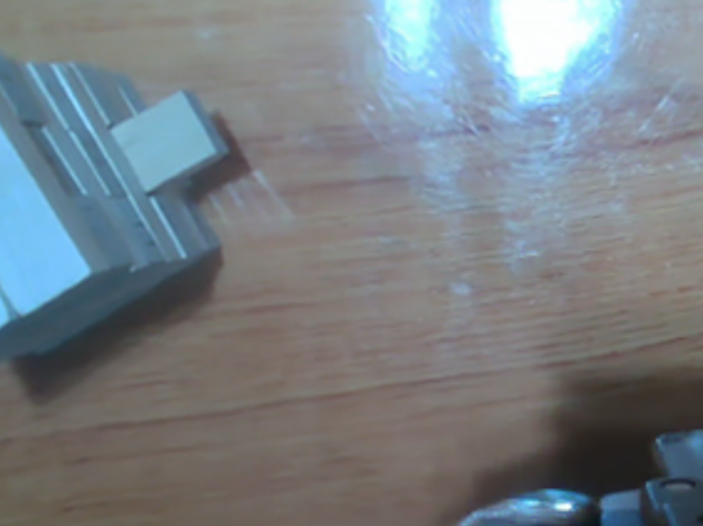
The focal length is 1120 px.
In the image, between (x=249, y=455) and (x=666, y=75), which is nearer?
(x=666, y=75)

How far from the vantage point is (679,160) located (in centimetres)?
41.1

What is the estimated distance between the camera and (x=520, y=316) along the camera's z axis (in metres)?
0.427

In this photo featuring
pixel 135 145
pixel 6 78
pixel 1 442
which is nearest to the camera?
pixel 6 78

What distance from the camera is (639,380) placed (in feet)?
1.381

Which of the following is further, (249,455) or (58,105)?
(249,455)

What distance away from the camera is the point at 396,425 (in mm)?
438

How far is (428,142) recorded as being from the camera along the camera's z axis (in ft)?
1.400

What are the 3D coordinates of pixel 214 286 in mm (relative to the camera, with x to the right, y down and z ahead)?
(-51, 9, 445)

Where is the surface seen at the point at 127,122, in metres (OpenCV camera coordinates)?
(-0.074, -0.048, 0.396)

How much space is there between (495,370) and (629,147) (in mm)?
100

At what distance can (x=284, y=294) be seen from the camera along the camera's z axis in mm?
441

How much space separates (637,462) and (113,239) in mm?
210

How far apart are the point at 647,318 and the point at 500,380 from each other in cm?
6.1

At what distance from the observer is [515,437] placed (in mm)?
431

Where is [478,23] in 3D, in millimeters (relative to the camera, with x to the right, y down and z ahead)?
(47, -91, 419)

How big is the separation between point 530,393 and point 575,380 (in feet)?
0.058

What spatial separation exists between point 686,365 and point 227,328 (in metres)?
0.177

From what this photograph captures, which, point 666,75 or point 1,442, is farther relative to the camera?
point 1,442

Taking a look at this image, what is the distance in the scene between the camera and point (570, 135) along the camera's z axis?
1.369ft

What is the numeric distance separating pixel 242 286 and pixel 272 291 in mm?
12

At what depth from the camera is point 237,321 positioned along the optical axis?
0.445 metres

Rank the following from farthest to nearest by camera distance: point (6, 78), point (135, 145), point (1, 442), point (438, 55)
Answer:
point (1, 442) → point (438, 55) → point (135, 145) → point (6, 78)
